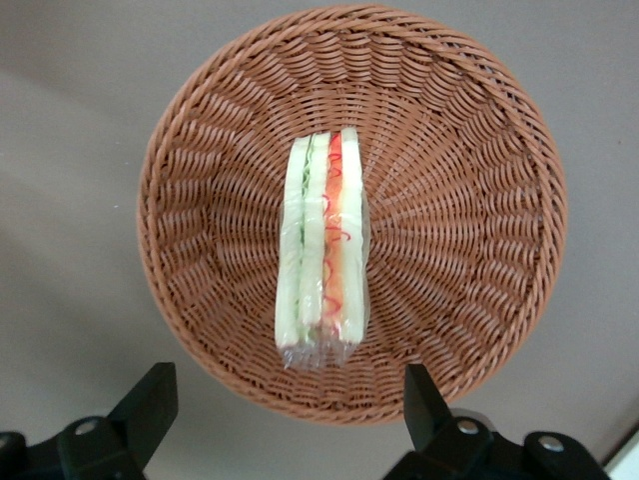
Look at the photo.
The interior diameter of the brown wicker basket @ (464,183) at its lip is 273 millimetres.
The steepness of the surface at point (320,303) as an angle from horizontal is 37 deg.
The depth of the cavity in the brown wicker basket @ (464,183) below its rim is 46 millimetres.
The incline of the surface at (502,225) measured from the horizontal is 66 deg.
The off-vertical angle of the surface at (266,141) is 84 deg.
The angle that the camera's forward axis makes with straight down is 14 deg.
